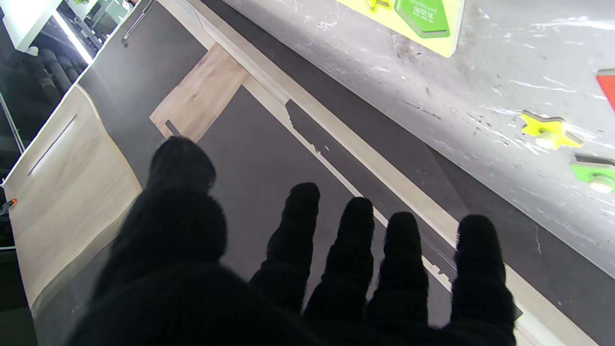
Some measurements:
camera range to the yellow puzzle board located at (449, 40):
18.9 centimeters.
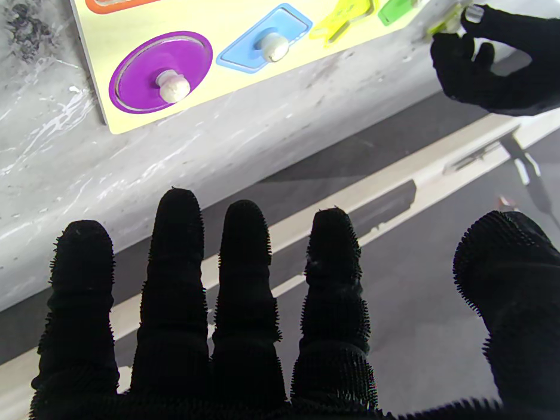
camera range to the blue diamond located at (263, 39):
15.8 centimeters.
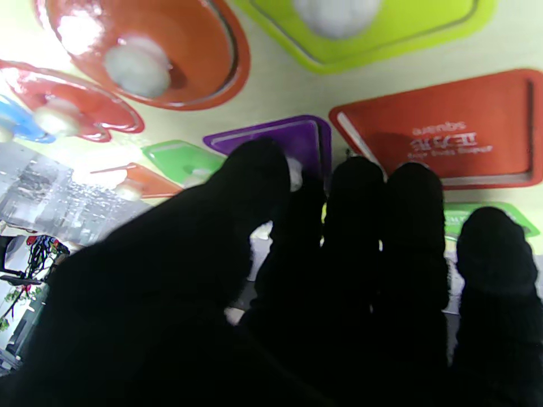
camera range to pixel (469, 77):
6.2 centimeters.
